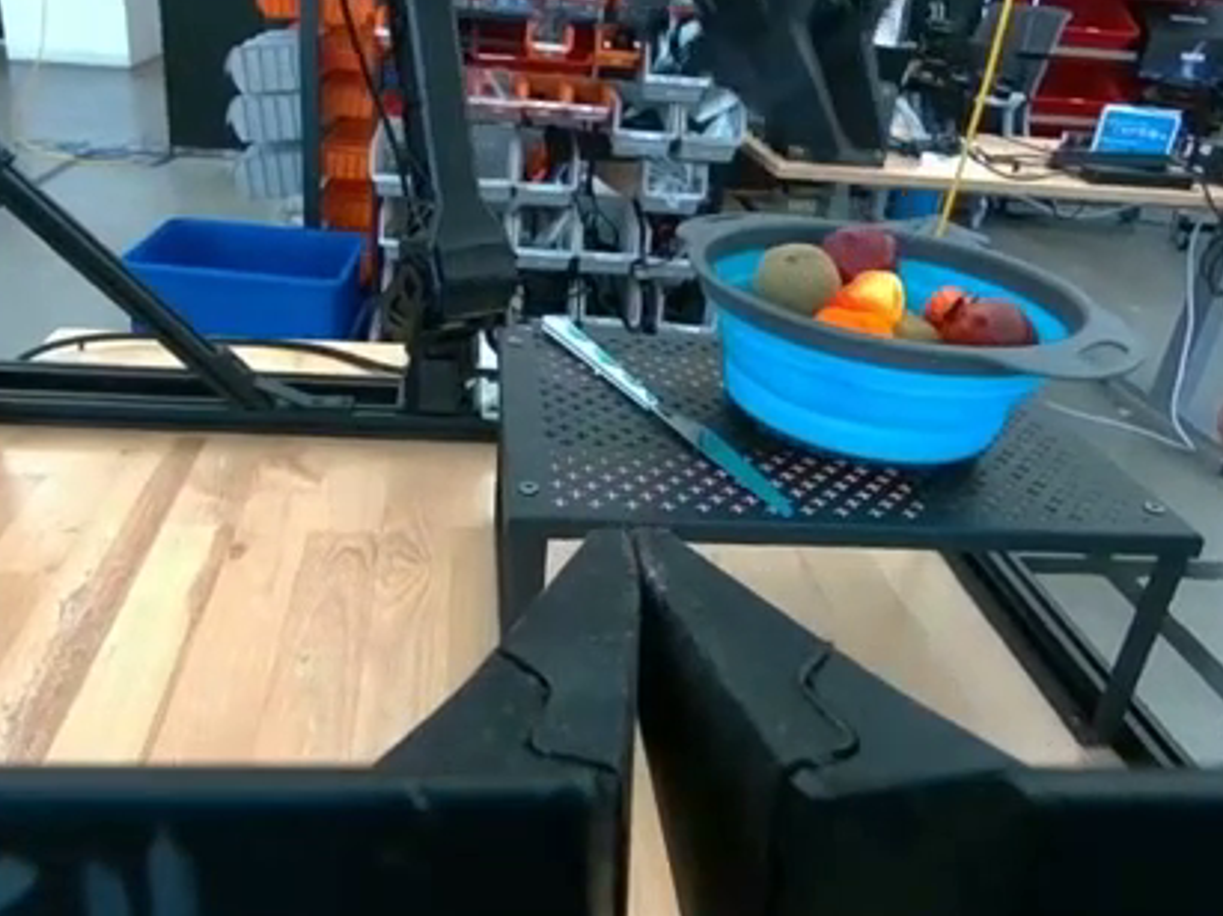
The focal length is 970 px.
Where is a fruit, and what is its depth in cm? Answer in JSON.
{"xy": [795, 281], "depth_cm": 50.5}
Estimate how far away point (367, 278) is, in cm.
257.0
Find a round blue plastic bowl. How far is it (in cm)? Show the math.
Pixel: (888, 400)
Edge pixels: (717, 320), (1093, 378)
Size in the image = √((1093 − 717)² + (378 − 320)²) = 380 px
True size ≈ 16.4 cm
Depth = focal length × true size / size in the image = 970 × 16.4 / 380 = 41.9 cm
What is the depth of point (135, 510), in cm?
63.9
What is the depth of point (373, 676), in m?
0.516
